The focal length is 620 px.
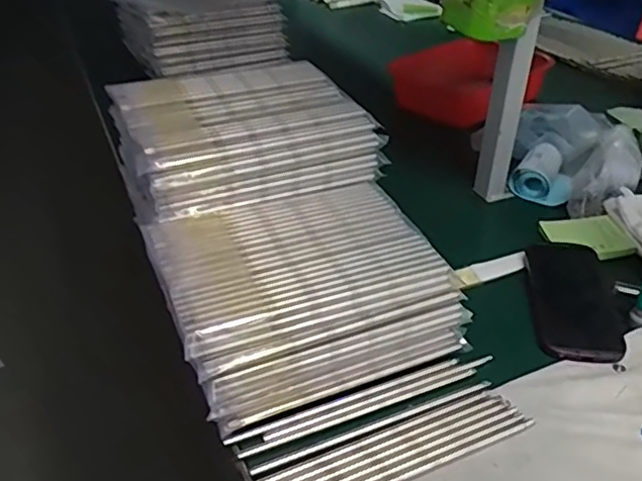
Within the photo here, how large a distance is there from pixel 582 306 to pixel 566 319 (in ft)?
0.088

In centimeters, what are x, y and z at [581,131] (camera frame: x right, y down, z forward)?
(38.1, -15.9, 88.3)

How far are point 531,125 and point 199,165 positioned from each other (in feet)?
1.848

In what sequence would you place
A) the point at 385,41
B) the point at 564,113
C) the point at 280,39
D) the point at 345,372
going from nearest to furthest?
the point at 345,372 < the point at 564,113 < the point at 280,39 < the point at 385,41

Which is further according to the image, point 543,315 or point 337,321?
point 543,315

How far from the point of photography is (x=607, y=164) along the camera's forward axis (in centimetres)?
77.3

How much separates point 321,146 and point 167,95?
175 mm

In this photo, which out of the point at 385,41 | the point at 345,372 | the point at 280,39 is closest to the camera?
the point at 345,372

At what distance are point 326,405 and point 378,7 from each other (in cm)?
149.4

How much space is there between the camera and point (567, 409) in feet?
1.753

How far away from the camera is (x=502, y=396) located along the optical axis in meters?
0.546

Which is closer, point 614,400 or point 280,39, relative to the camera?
point 614,400

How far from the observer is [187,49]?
113.8 cm

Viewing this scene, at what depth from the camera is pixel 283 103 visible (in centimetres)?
67.1

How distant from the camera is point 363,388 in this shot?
0.550m

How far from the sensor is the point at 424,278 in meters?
0.544

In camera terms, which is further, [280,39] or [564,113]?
[280,39]

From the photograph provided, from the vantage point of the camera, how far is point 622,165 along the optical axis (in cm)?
77.4

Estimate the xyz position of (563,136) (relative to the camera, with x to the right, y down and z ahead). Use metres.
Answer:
(0.357, -0.152, 0.891)

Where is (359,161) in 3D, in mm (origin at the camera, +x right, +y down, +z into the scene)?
(41, -84, 648)

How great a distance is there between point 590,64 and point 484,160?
26.61 inches

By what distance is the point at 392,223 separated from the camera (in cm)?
60.6

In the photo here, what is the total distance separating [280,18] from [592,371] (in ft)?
2.953
